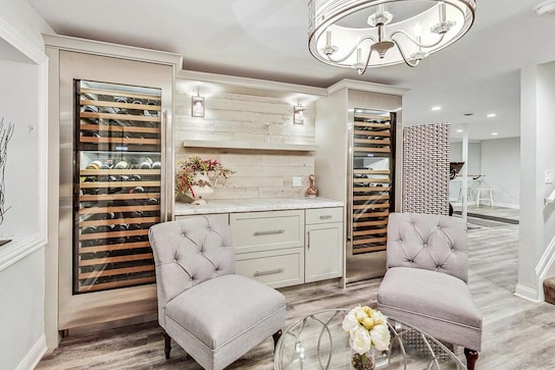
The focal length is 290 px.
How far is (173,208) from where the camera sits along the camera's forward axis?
2.44m

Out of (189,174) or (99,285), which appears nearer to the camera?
(99,285)

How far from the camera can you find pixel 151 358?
2020 millimetres

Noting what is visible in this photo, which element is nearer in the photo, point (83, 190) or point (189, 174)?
point (83, 190)

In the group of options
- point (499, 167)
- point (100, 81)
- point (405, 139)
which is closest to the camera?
point (100, 81)

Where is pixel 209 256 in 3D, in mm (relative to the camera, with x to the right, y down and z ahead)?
(-503, 527, 2145)

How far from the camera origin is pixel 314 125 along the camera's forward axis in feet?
12.1

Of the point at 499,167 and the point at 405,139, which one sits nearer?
the point at 405,139

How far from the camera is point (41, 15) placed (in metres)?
1.94

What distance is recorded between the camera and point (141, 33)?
220 centimetres

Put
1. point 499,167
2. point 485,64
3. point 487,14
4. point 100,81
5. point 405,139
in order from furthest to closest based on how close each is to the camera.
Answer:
point 499,167
point 405,139
point 485,64
point 100,81
point 487,14

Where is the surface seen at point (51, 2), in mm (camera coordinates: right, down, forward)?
(-1426, -1155, 1799)

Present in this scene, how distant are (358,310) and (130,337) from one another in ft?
6.23

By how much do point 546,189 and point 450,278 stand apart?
1.80 meters

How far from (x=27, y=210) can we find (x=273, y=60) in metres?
2.27

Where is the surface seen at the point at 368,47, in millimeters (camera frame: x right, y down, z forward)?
(577, -872, 1799)

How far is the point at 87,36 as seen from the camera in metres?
2.24

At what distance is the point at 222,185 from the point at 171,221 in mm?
1049

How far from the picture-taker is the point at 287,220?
2.87 m

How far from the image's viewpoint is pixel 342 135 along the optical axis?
3161 millimetres

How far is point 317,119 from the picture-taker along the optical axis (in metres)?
3.63

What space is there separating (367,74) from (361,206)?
57.3 inches

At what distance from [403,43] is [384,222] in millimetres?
2132
